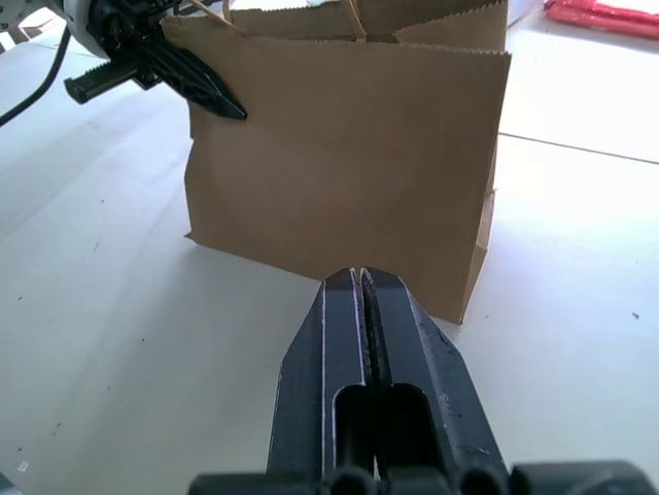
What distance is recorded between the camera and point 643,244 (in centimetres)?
25.2

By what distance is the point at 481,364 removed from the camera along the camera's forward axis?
0.716 feet

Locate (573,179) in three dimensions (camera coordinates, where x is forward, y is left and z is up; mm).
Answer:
(297, -183, 50)

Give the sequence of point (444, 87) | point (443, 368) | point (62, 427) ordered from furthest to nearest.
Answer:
1. point (62, 427)
2. point (444, 87)
3. point (443, 368)

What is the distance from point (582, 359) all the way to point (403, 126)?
6.12 inches

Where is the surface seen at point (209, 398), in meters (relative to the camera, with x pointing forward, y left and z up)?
(0.228, 0.065, -0.084)

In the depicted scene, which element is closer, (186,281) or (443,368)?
(443,368)

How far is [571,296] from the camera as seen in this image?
0.237 metres

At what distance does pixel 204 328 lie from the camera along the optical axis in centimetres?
25.7

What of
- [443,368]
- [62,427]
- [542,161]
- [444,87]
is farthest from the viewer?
[542,161]

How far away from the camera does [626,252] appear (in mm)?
251

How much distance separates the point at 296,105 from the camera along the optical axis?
0.205 metres

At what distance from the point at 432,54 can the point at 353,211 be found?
0.088 meters

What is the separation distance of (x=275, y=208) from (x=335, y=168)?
0.054 meters

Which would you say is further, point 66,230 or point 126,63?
point 66,230

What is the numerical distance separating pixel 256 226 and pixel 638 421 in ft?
0.753

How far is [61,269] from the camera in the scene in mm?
307

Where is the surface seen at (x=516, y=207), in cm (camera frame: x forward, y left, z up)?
(28.5, -13.5, 2.9)

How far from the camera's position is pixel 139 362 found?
0.248 m

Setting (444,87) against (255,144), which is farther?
(255,144)

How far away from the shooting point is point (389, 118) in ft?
0.600

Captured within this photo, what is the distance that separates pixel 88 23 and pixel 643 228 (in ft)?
1.186

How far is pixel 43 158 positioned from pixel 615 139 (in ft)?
1.725
